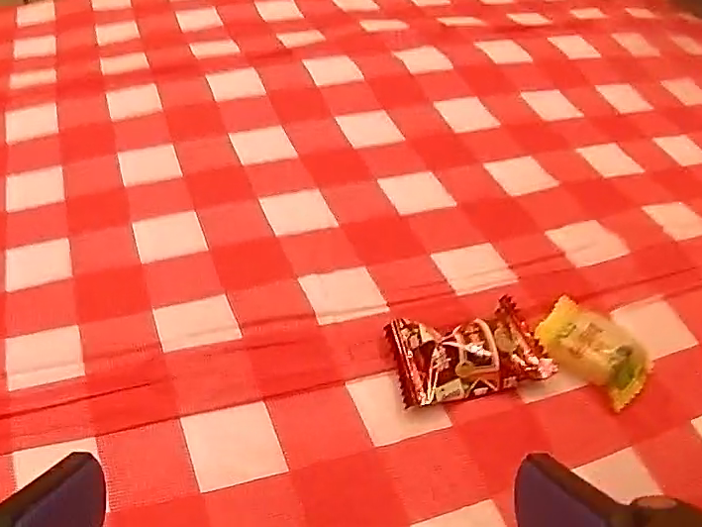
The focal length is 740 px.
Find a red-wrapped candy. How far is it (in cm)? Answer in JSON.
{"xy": [492, 352], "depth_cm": 24.1}
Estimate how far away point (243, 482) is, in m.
0.215
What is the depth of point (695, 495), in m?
0.210
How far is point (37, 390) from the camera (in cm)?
23.7
